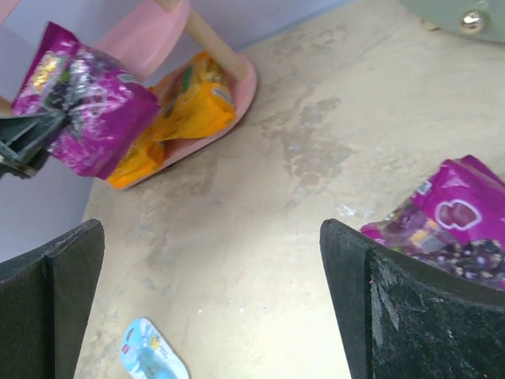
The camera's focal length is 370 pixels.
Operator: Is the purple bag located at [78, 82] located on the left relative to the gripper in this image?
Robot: yes
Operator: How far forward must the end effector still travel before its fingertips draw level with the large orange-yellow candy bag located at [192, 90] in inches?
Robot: 15.1
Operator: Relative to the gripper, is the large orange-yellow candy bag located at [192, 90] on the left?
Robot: yes
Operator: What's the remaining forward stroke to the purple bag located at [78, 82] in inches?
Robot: 11.5
